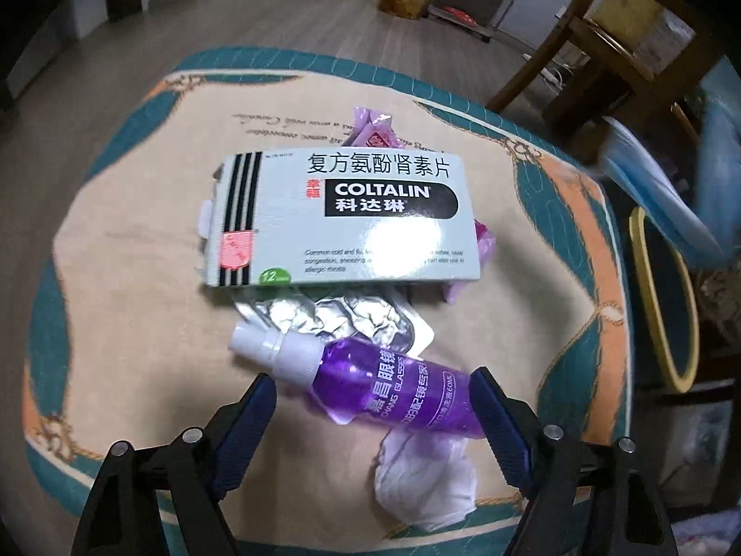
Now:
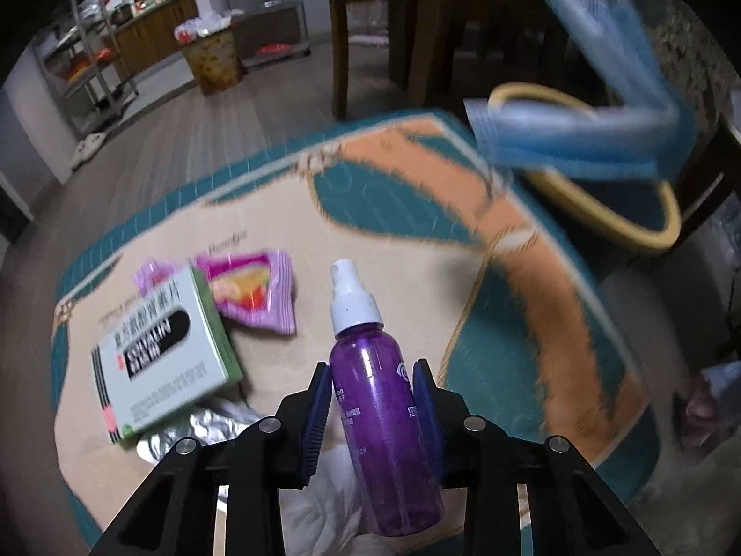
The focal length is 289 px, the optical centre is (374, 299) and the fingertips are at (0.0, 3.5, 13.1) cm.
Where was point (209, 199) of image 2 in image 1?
[424, 103]
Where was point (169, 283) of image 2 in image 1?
[434, 156]
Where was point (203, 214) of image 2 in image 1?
[416, 110]
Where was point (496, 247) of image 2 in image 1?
[603, 309]
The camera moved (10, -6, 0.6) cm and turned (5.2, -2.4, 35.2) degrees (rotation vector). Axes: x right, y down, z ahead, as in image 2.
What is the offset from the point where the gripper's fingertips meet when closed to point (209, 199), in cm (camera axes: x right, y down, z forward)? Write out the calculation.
Same point in image 1: (424, 103)
Lens distortion: too large to triangulate
Depth by eye ≈ 21.9 cm
Right of the camera ≈ -14.9 cm
Down from the camera ≈ -9.1 cm
Offset = (right, down, depth) − fingertips = (-14.9, -9.1, 21.9) − (0.0, 3.5, 13.1) = (-14.9, -12.6, 8.8) cm
Between the fingers? no
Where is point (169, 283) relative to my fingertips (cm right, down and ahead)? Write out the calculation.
Same point in image 1: (434, 156)
Lens distortion: too large to triangulate
Depth by eye ≈ 13.8 cm
Right of the camera ≈ -12.0 cm
Down from the camera ≈ -0.9 cm
Offset = (right, down, depth) − fingertips = (-12.0, -0.9, 13.8) − (0.0, 3.5, 13.1) = (-12.0, -4.4, 0.7) cm
Between the fingers? no
